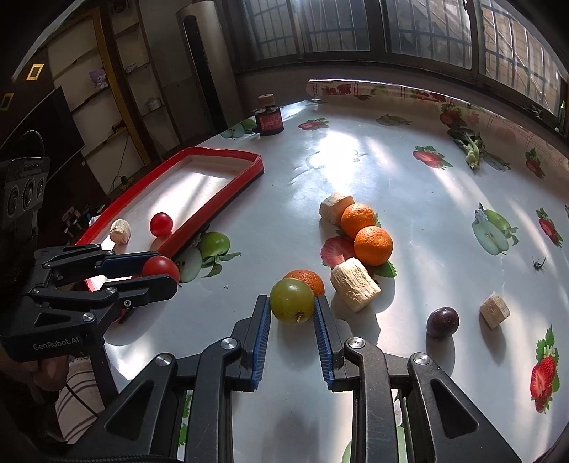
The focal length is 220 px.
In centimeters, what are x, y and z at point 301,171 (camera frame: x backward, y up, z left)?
(-31.2, 11.0, -1.6)

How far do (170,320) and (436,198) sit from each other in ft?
1.105

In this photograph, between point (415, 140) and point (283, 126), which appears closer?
point (415, 140)

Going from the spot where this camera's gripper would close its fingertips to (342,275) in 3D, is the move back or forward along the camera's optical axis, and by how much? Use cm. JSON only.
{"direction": "forward", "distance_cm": 3.2}

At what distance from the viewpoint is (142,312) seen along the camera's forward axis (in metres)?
0.193

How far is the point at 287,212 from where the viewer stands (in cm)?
25.6

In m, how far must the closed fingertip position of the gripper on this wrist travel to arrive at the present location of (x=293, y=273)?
0.040

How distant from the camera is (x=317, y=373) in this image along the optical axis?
0.139 metres

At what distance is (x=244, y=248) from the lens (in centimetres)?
22.9

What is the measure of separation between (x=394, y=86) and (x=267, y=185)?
0.425 metres

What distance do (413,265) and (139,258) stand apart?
0.240m

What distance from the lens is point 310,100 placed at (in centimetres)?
56.8

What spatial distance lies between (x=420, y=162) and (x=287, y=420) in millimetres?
376

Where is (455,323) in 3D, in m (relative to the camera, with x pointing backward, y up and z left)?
(-0.120, -0.058, -0.122)

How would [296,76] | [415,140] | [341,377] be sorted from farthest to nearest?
[296,76]
[415,140]
[341,377]

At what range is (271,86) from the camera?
1.534 metres

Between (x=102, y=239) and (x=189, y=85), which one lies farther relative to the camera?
(x=189, y=85)

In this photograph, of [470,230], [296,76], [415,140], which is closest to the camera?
[470,230]

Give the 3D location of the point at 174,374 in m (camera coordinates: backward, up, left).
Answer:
(-0.061, -0.046, 0.042)

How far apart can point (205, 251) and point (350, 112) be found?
49.9cm

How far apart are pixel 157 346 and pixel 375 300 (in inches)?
8.03

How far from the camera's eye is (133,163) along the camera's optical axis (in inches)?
63.40

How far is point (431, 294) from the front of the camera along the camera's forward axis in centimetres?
16.0

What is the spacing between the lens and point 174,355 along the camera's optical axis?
0.521 feet

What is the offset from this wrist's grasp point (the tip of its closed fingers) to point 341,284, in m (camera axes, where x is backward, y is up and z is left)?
(-0.031, 0.007, -0.038)

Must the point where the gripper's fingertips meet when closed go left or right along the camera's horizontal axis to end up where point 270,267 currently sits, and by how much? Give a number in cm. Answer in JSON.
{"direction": "left", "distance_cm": 2.0}
